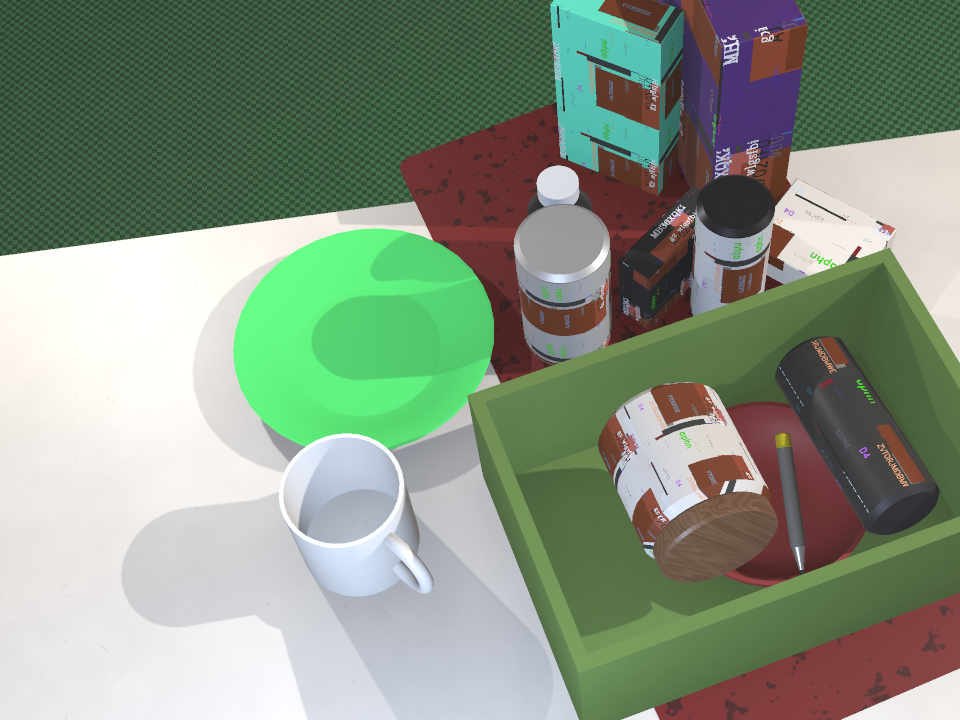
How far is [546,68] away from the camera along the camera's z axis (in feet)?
8.20

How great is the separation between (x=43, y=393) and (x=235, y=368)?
0.513ft

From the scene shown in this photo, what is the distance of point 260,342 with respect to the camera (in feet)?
3.76

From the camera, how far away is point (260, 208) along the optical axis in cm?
240.5

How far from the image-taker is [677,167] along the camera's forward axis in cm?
121.5

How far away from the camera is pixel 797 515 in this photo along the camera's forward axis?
1.00m

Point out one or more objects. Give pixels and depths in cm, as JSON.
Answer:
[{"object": "box", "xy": [820, 234], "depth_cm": 113.7}, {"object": "plate", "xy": [364, 338], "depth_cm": 115.5}]

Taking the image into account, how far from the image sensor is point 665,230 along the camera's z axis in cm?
110.1

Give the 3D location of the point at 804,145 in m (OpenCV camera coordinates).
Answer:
(0.506, -0.335, 2.374)

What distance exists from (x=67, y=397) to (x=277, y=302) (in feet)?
0.57

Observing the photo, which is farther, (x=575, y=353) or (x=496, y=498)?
(x=575, y=353)

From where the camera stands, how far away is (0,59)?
261.5 centimetres

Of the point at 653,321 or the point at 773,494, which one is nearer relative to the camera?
the point at 773,494

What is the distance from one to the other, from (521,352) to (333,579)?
229 mm

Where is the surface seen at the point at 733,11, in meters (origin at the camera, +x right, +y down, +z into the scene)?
(0.169, -0.232, 1.015)

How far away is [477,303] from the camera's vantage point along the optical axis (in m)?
1.14

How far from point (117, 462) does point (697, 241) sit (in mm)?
452

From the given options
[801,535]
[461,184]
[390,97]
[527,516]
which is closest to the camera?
[527,516]
